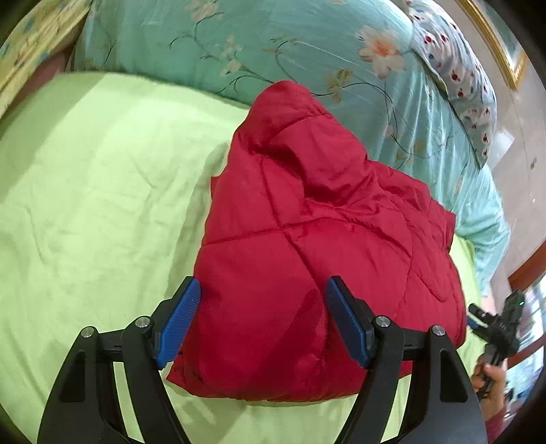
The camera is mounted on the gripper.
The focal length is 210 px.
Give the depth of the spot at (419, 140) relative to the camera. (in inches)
12.5 inches
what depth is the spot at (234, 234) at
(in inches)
4.9 inches
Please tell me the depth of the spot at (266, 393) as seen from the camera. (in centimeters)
8.9 centimeters
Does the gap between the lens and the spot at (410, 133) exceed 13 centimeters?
Yes
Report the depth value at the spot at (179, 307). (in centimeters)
8.2 centimeters
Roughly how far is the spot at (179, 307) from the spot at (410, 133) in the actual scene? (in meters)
0.459 meters
